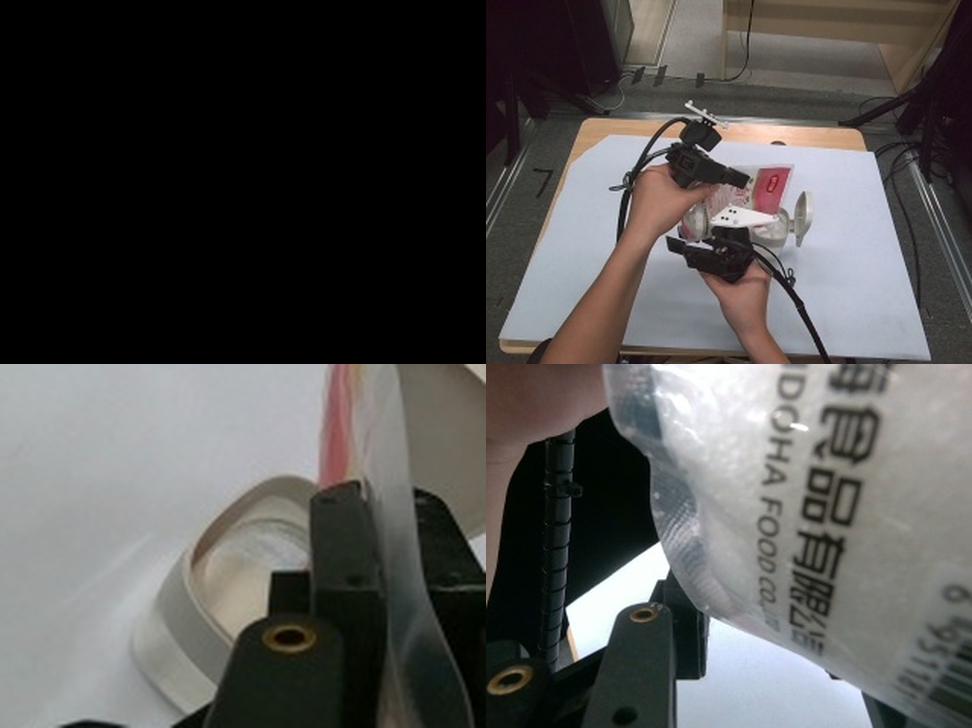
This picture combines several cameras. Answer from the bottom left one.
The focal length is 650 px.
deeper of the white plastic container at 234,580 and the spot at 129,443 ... spot at 129,443
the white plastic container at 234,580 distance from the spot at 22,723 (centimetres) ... 10.8
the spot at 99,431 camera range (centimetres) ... 34.6
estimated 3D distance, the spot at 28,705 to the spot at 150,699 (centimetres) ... 5.2
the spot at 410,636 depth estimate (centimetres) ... 8.2
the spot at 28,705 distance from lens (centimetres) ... 28.7
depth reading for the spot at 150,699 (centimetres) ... 30.3
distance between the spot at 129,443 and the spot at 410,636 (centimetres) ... 28.7
